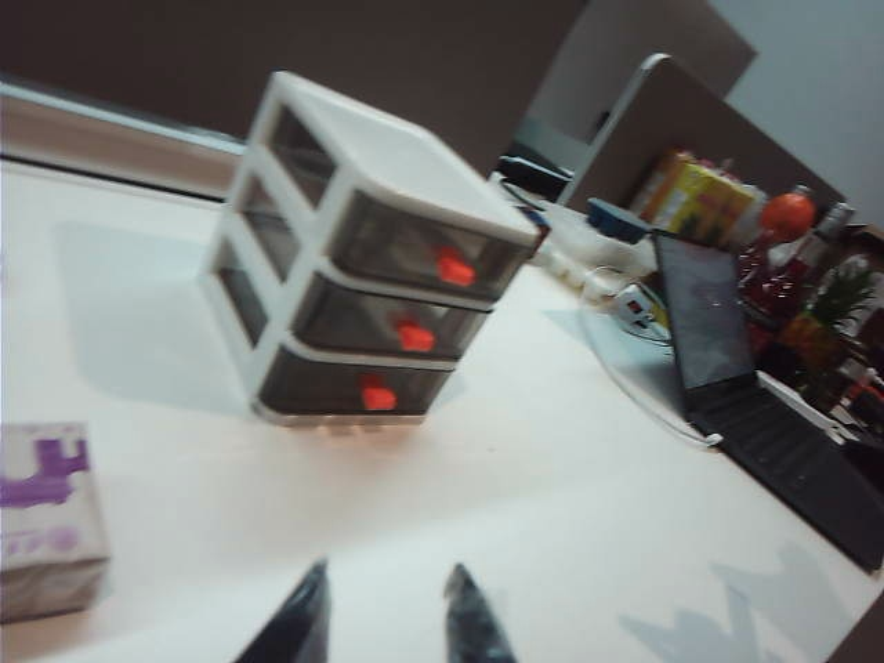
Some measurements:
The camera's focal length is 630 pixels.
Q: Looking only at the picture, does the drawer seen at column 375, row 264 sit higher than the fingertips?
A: yes
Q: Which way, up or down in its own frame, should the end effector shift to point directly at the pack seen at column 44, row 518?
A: down
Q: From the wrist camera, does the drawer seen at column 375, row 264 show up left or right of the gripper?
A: left
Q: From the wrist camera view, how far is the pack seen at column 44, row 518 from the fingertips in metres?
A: 0.192 m
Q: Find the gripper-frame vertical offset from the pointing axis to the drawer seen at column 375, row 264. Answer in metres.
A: 0.052 m down
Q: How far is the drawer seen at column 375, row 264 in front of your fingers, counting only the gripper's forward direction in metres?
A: 0.250 m
